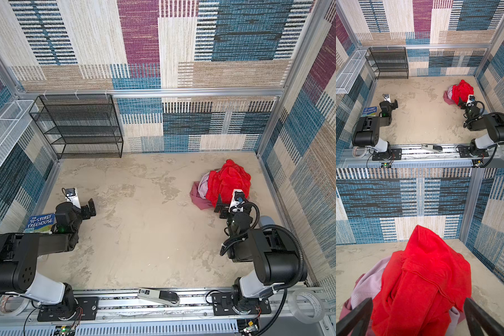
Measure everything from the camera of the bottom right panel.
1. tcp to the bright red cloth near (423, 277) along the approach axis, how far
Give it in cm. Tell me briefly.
Still 4cm.
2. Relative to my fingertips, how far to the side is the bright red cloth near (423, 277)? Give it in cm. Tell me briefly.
Should be 1cm right.
